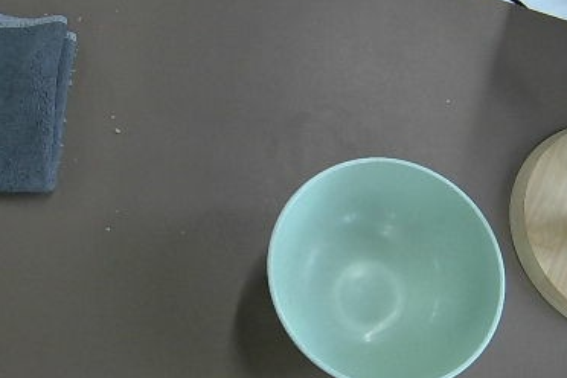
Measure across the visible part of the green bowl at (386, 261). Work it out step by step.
True span ≈ 13.3 cm
Opposite edges: (299, 189), (472, 361)
Span in pixels = √((472 - 299)² + (361 - 189)²) = 244 px
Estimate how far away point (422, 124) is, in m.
0.48
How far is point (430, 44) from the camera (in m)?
0.51
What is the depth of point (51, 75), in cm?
45.3
